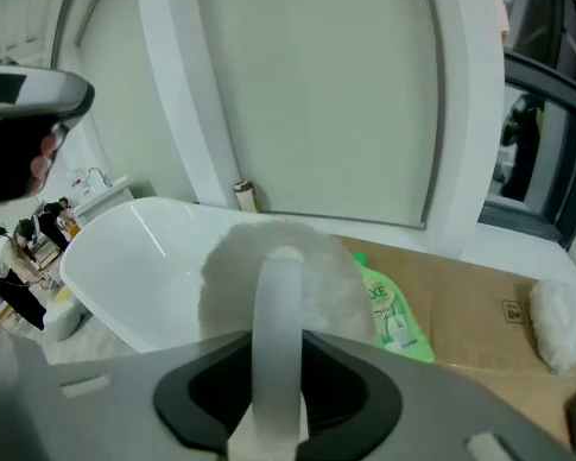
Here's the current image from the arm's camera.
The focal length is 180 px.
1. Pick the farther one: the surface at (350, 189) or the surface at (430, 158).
the surface at (350, 189)
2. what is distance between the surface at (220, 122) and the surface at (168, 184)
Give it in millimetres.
roughly 712 millimetres
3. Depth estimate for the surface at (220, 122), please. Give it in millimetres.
roughly 695 millimetres
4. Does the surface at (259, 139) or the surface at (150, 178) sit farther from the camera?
the surface at (150, 178)
